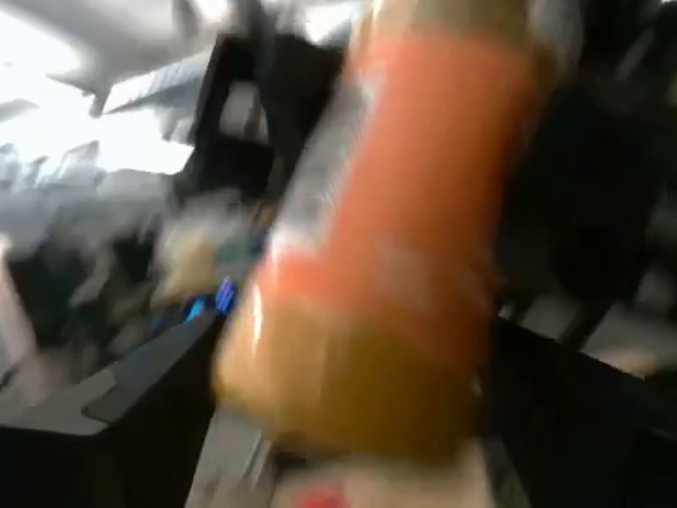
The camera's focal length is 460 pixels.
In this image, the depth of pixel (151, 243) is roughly 3895 mm.
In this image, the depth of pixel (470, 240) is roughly 79 mm.
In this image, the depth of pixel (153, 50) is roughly 3827 mm.
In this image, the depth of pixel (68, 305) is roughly 3772 mm.
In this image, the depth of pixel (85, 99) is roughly 3788 mm.
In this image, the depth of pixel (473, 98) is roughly 76 mm.
